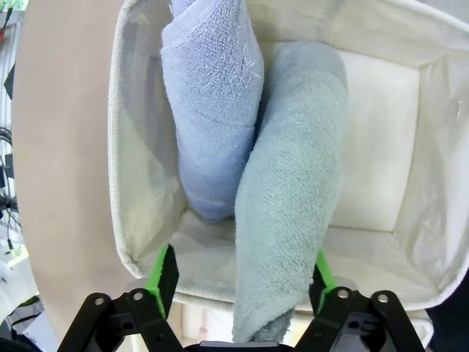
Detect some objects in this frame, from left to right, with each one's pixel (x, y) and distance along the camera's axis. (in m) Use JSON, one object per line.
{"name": "blue rolled towel", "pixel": [212, 60], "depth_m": 0.137}
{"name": "blue rolled towel", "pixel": [288, 191], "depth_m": 0.130}
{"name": "white fabric basket", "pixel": [399, 224], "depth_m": 0.270}

